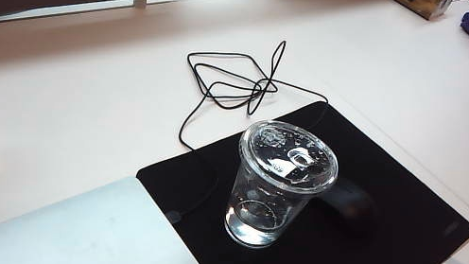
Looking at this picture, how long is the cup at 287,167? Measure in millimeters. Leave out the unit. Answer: 130
